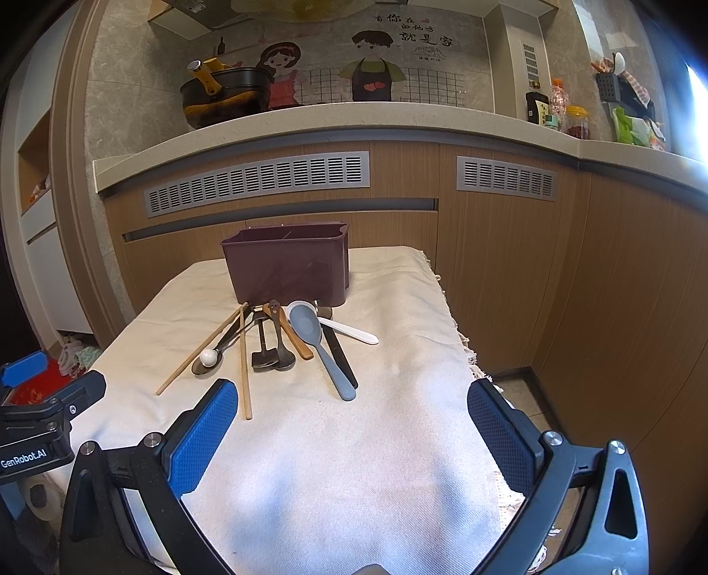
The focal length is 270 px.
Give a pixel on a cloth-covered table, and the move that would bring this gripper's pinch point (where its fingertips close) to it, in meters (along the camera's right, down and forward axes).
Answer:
(398, 376), offset (0.045, 0.040, 0.134)

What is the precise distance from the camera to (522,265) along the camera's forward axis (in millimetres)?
612

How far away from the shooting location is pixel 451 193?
21.23 inches

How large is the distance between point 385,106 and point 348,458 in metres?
0.56

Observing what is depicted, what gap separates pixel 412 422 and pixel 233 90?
34.48 inches

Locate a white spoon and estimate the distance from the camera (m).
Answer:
(350,332), 0.328 m

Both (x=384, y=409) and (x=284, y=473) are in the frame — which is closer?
(x=284, y=473)

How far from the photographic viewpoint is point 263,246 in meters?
0.36

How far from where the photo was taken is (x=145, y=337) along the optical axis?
33.4 cm

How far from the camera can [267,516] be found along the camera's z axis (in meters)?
0.14

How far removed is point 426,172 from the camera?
1.709 ft

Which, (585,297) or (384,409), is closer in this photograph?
(384,409)

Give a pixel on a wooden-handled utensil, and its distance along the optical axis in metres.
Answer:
(294, 341), 0.318 metres

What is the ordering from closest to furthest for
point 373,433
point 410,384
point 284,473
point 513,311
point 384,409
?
point 284,473 < point 373,433 < point 384,409 < point 410,384 < point 513,311

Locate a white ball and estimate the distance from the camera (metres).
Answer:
(207, 357), 0.280 metres

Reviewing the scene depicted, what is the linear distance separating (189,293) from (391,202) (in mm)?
458

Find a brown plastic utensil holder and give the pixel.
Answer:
(288,266)

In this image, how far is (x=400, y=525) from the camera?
0.13 m

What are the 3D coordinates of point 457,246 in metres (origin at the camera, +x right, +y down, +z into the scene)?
(0.247, -0.126, 0.598)

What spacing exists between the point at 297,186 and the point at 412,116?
28.5 cm

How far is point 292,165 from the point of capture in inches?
20.41

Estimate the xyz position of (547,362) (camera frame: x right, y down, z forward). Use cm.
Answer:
(62.3, 20.0, 69.5)
